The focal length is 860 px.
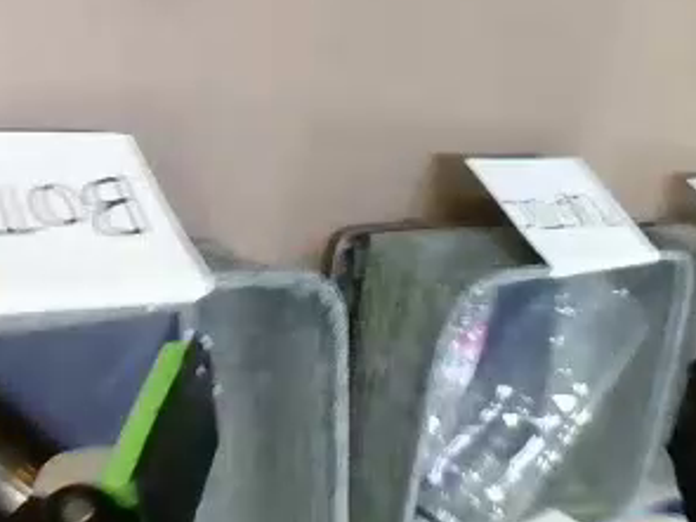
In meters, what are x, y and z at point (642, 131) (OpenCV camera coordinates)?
(0.265, -0.113, 0.732)

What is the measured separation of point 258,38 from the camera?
43.4 centimetres

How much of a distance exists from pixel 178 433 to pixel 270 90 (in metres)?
0.34

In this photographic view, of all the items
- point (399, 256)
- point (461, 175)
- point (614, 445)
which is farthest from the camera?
point (614, 445)

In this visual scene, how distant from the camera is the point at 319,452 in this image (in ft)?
1.31

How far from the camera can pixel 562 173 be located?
0.58m

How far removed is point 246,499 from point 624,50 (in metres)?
0.48

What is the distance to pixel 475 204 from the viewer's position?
584 millimetres

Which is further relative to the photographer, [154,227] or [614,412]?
[614,412]

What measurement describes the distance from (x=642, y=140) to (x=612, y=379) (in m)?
0.22

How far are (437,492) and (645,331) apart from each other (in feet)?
0.70

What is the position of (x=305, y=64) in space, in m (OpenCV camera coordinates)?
(-0.024, -0.107, 0.460)

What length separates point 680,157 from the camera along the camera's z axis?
0.79 meters

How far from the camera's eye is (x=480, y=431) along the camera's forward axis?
2.028ft

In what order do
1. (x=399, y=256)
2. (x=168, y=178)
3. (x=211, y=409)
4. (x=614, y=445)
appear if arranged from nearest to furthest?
(x=211, y=409) → (x=168, y=178) → (x=399, y=256) → (x=614, y=445)

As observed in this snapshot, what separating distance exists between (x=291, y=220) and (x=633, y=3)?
40.1 cm

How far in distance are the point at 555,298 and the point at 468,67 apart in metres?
0.21

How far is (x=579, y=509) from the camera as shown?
0.65 m

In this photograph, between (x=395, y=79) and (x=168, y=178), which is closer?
(x=168, y=178)

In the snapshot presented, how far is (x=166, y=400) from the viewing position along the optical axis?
0.12 metres

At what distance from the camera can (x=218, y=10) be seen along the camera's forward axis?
1.360 feet

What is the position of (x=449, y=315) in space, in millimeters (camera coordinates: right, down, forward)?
(51, 28, 430)

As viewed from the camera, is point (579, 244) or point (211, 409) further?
point (579, 244)
